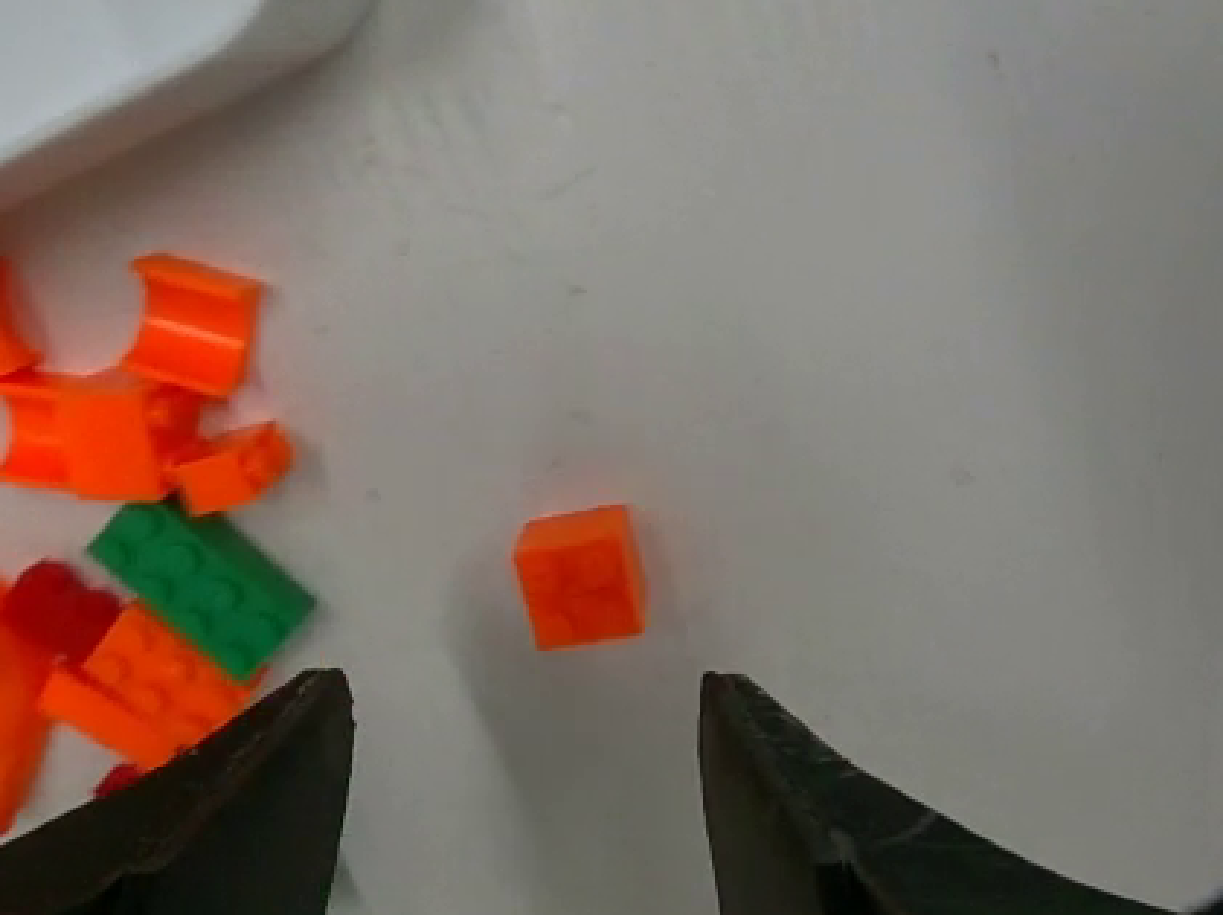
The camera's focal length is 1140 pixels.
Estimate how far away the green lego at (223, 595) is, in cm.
16.5
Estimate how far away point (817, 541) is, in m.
0.17
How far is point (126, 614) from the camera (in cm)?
17.8
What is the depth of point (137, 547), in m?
0.17
